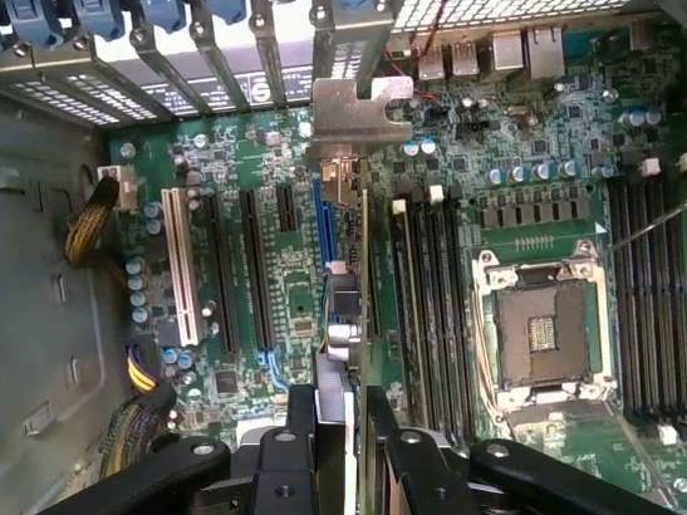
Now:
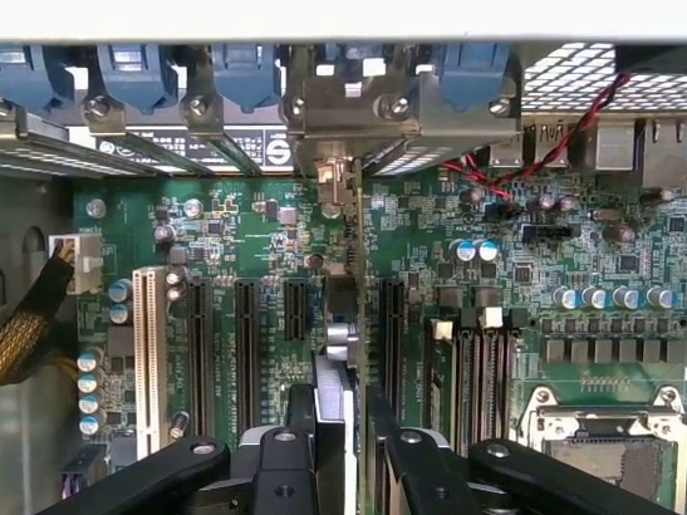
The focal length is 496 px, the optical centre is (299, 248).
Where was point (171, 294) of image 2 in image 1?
[191, 206]
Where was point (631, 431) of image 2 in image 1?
[558, 277]
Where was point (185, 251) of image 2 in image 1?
[198, 175]
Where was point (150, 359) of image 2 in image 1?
[181, 258]
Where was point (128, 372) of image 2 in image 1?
[165, 274]
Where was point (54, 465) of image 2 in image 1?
[118, 343]
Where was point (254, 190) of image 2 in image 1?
[246, 122]
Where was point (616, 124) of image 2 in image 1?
[506, 34]
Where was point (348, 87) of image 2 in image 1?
[288, 4]
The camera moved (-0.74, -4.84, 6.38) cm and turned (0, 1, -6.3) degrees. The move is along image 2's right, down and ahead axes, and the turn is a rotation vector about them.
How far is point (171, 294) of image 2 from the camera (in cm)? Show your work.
Match in image 1: (191, 206)
Lens distortion: small
With the camera's turn undone = (191, 206) rotated by (0, -1, 6.3) degrees = (187, 194)
Shift in y = 194 - 294 = -100 px
Pixels from centre = 194 - 248 = -54 px
Depth = (focal length * move down - pixels from centre * move ahead) / shift = (496 * (-4.84) - (-54) * 6.38) / (-100) = (-2400.64 - (-344.52)) / (-100) = -2056.12 / (-100) = 20.6 cm
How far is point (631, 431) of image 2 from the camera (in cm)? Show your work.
Match in image 1: (558, 277)
Lens distortion: small
With the camera's turn undone = (558, 277) rotated by (0, -1, 6.3) degrees = (542, 304)
Shift in y = 304 - 431 = -127 px
Pixels from centre = 304 - 248 = 56 px
Depth = (focal length * move down - pixels from centre * move ahead) / shift = (496 * (-4.84) - 56 * 6.38) / (-127) = (-2400.64 - 357.28) / (-127) = -2757.92 / (-127) = 21.7 cm
